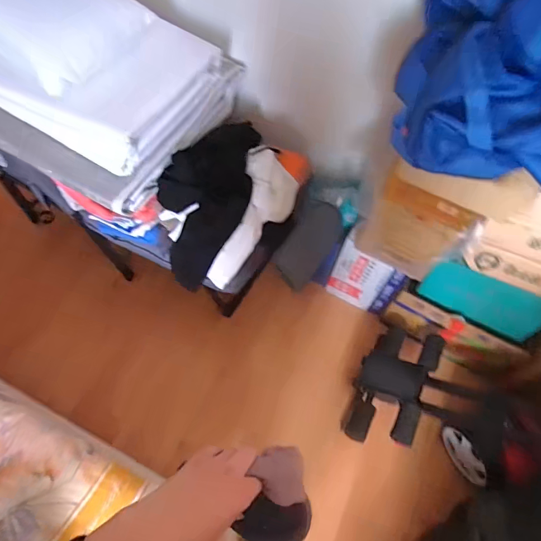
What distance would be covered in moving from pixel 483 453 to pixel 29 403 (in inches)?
48.37

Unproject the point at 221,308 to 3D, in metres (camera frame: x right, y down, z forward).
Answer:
(-0.180, 0.138, 1.411)

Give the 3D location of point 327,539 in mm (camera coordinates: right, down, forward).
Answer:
(165, 783, 1127)

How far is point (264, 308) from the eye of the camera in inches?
52.85

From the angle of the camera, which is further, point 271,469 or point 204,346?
point 204,346

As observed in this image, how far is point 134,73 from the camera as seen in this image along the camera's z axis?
100.0 centimetres

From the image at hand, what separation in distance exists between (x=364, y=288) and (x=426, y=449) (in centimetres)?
56.4

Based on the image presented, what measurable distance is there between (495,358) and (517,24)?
957 millimetres

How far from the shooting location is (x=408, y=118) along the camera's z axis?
2.394 feet

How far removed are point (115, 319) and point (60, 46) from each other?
91.6cm

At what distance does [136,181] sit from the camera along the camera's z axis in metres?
1.007

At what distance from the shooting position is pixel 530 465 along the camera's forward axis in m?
1.053

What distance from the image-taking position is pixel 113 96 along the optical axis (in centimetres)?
99.5

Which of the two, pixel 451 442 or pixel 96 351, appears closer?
pixel 451 442

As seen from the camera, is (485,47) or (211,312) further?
(211,312)

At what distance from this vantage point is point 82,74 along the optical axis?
36.74 inches

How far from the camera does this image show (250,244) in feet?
3.515

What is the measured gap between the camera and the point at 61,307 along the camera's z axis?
1.479 meters

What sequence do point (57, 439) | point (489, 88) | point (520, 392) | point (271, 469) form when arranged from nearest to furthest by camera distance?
point (271, 469), point (489, 88), point (57, 439), point (520, 392)

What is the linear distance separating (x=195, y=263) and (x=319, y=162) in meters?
0.518

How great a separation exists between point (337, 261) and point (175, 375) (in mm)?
698

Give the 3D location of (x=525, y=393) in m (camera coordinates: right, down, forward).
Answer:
(0.749, 0.360, 1.136)

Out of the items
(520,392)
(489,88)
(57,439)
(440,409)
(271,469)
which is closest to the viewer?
(271,469)
